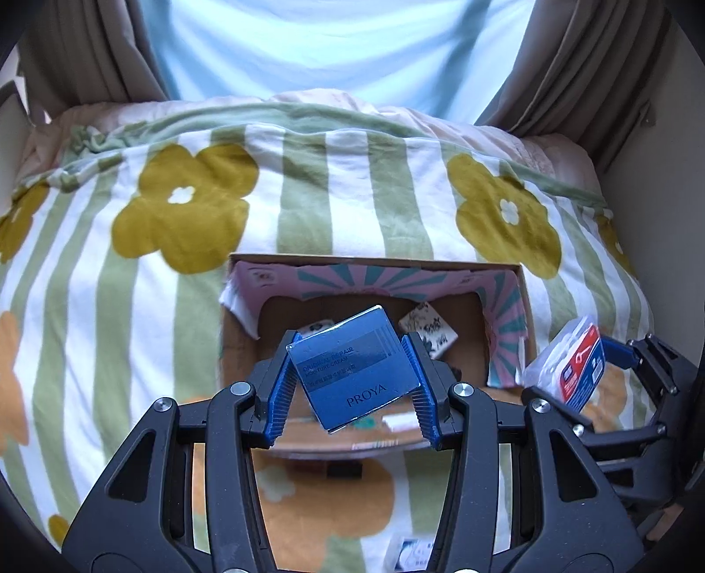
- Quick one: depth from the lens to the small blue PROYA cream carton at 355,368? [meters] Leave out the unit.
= 0.09
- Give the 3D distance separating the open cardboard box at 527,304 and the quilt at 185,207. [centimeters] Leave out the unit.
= 50
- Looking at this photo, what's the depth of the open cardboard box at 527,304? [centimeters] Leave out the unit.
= 28
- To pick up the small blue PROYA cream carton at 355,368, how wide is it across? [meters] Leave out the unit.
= 0.04
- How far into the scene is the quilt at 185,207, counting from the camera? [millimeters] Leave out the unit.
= 359
